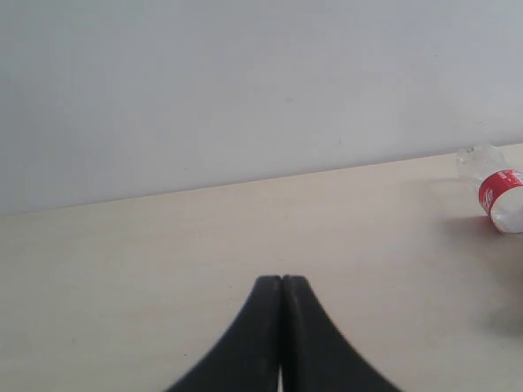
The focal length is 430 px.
After turning this image 90 degrees to the right, is the bottle near (517,207) in the bottom or top half?
Options: bottom | top
-> bottom
The bottle near (517,207) would fall on which page of a book spread, right or left, if the image is printed mirrored?
Options: right | left
-> left
